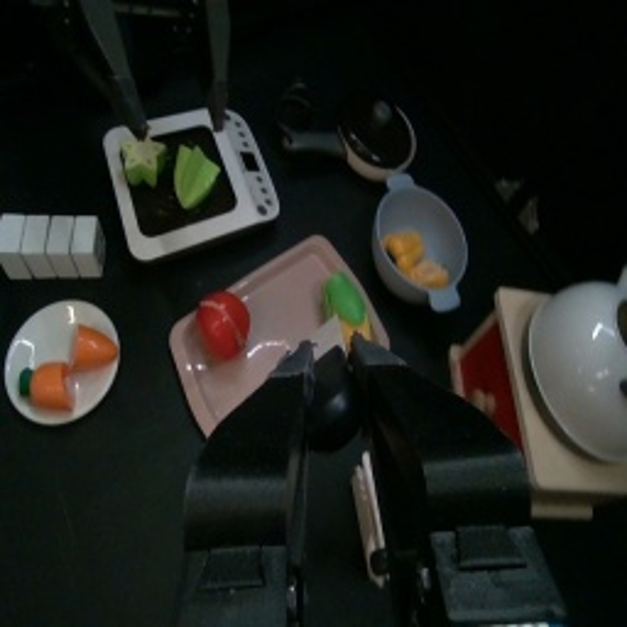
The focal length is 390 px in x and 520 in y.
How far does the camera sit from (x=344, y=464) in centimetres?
38.9

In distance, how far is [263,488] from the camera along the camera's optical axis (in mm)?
73

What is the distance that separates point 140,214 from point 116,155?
0.060m

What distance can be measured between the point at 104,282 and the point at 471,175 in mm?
525

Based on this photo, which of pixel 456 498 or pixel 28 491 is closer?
pixel 456 498

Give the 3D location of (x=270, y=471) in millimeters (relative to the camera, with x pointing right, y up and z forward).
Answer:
(-8, -23, 75)

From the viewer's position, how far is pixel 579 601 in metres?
0.390

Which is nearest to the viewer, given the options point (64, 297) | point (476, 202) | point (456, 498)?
point (456, 498)

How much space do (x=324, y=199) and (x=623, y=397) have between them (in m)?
0.347

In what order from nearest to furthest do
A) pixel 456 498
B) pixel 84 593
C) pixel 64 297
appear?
1. pixel 456 498
2. pixel 84 593
3. pixel 64 297

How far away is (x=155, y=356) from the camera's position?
37.9 cm

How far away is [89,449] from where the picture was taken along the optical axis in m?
0.337

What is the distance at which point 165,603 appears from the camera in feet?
1.017

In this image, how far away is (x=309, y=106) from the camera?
0.506 metres

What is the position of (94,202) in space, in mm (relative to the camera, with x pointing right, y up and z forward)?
(-240, 92, 418)

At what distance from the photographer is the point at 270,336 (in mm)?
420

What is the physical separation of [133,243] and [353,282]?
242 mm

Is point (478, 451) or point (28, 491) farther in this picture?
point (28, 491)

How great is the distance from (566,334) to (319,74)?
0.443 metres

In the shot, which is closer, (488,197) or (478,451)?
(478,451)

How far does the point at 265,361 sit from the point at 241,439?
12.90 inches

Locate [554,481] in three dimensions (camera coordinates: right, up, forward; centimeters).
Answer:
(20.7, -10.7, 32.6)

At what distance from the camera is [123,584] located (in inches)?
12.10
